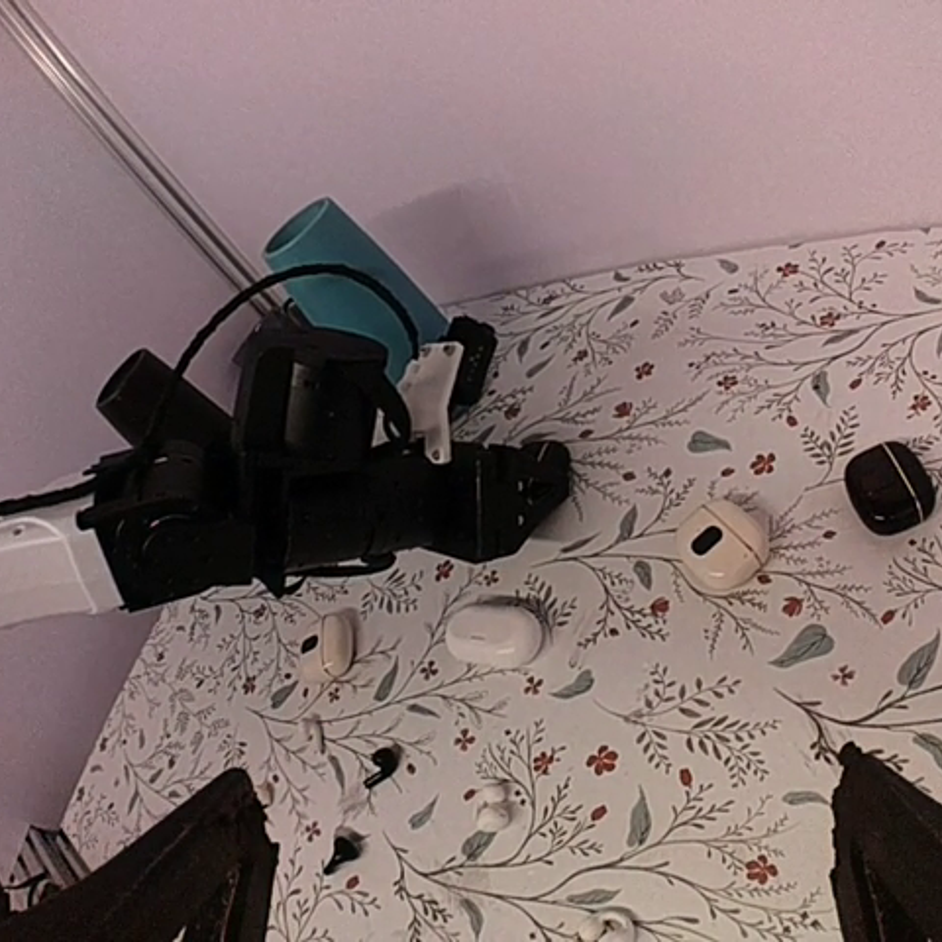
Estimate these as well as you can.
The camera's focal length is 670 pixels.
1. Exercise: find the lateral displacement from the fingertips to the black charging case at pixel [888, 481].
Right 18.3 cm
2. Would the hand remain short of the black charging case at pixel [888, 481] following a 10 cm forward move along its axis? Answer yes or no.
Yes
